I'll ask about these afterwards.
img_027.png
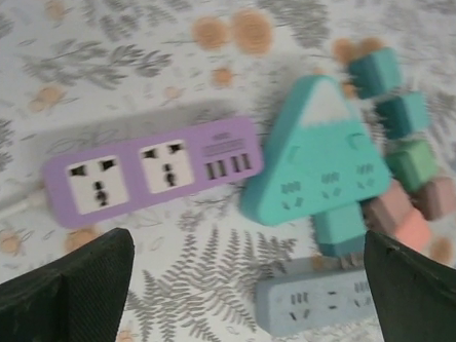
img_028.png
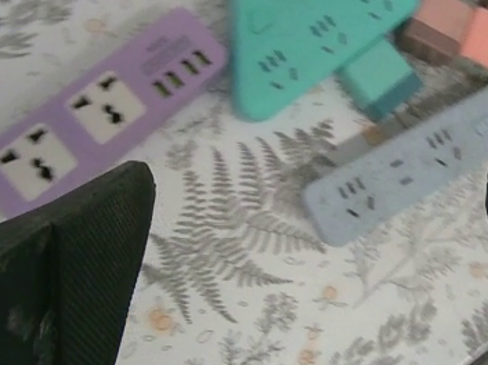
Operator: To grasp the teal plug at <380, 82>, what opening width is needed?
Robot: around 4.5 centimeters
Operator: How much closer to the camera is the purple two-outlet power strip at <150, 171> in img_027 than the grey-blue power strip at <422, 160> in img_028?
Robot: 7.4 centimeters
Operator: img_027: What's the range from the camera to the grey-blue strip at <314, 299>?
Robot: around 34.9 centimeters
